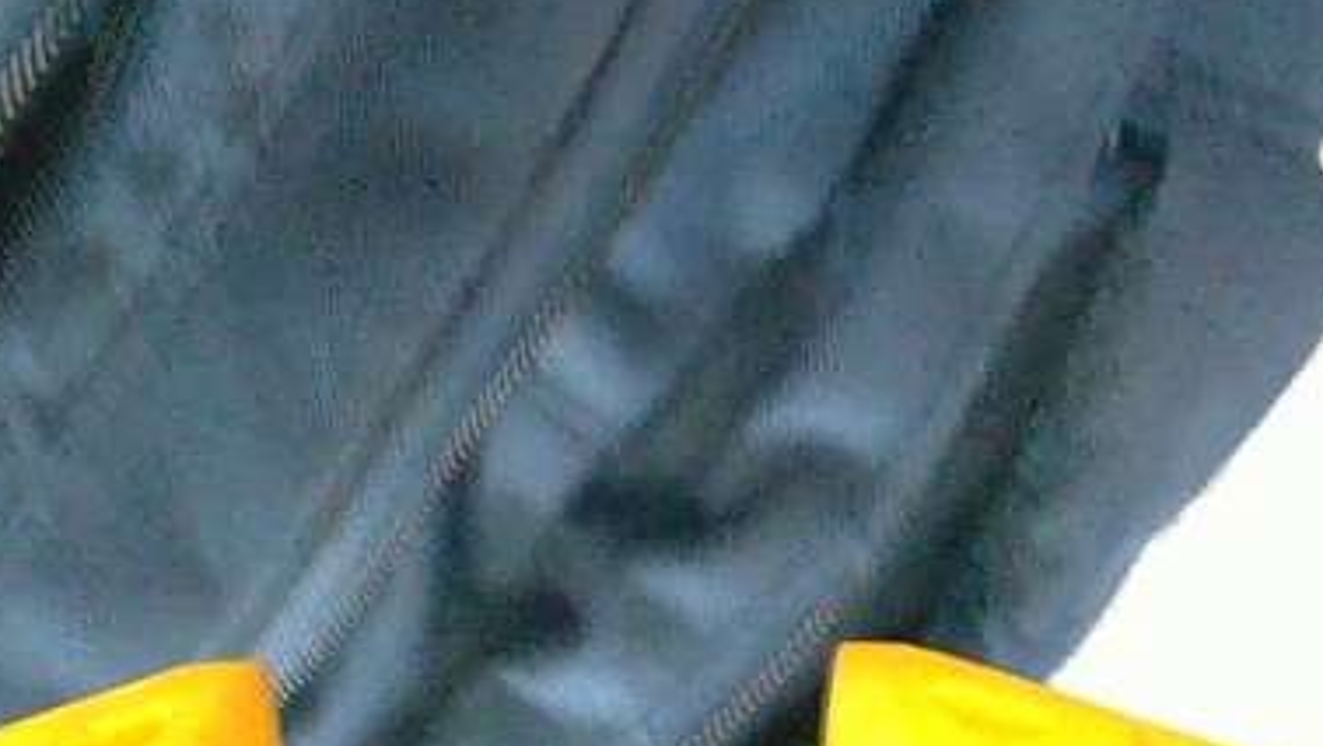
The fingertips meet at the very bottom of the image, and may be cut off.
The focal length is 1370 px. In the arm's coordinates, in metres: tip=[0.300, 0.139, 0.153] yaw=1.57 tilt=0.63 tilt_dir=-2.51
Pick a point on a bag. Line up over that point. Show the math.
Bag: pixel (470, 64)
Going straight down, the gripper lands at: (755, 564)
Error right in the picture ≈ -0.019 m
Error up in the picture ≈ 0.051 m
Picture right, in the arm's axes = (cos(yaw), sin(yaw)) = (cos(1.57), sin(1.57)) = (0.001, 1.000)
Picture up, in the arm's axes = (-sin(yaw), cos(yaw)) = (-1.000, 0.001)
Move = error right · picture right + error up · picture up = -0.019 · (0.001, 1.000) + 0.051 · (-1.000, 0.001) = (-0.051, -0.019) m
New position = tip + move = (0.300, 0.139) + (-0.051, -0.019) = (0.249, 0.120) m
Distance to move = √((-0.051)² + (-0.019)²) = 0.054 m
Lined up before the move (within 0.02 m)? 0.054 ≥ 0.02, so no
